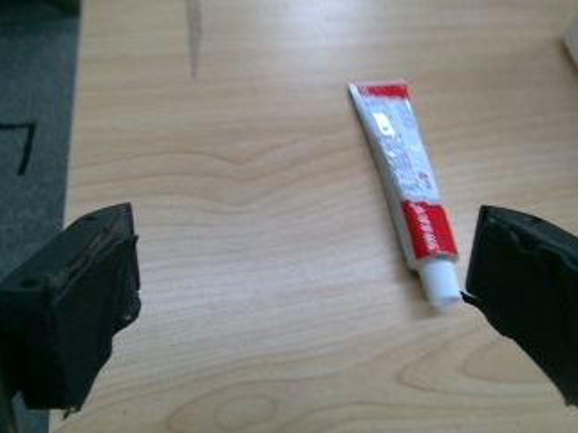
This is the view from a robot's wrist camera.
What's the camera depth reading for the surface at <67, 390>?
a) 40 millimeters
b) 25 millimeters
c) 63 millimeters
c) 63 millimeters
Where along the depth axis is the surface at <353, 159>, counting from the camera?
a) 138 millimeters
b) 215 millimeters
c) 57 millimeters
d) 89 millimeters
b) 215 millimeters
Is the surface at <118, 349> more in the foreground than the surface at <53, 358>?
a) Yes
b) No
b) No
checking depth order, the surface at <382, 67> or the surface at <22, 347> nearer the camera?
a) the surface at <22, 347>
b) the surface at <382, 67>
a) the surface at <22, 347>
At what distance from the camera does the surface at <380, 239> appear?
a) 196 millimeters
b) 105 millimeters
a) 196 millimeters
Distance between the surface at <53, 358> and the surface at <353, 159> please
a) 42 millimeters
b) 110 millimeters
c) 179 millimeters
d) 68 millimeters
c) 179 millimeters
